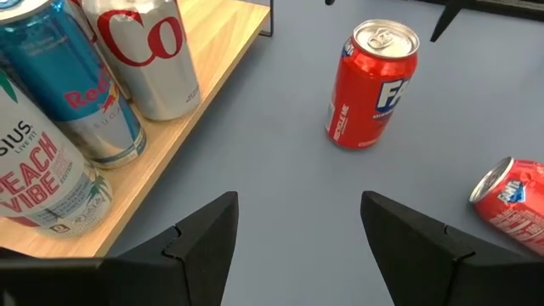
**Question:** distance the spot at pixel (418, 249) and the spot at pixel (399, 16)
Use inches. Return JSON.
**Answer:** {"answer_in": 20.0}

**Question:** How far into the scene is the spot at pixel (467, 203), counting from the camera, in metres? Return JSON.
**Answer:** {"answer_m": 0.272}

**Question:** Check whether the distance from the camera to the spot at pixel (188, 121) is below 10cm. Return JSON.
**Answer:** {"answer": false}

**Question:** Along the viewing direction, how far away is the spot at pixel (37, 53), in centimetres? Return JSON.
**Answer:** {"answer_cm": 14.8}

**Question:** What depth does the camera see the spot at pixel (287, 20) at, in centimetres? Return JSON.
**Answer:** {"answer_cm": 45.7}

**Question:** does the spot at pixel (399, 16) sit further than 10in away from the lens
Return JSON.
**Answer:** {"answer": true}

